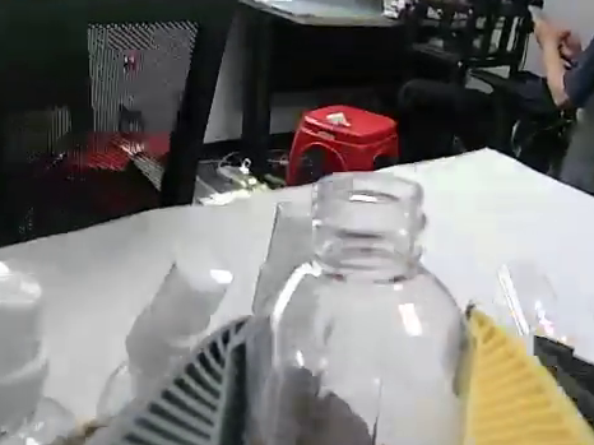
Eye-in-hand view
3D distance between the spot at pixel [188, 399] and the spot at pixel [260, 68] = 2.22 m
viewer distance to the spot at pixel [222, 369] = 0.10 m
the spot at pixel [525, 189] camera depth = 0.64 m
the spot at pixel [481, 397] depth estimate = 0.10 m
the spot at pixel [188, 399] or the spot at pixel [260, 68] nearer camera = The spot at pixel [188, 399]
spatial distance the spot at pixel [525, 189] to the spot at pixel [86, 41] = 0.48 m
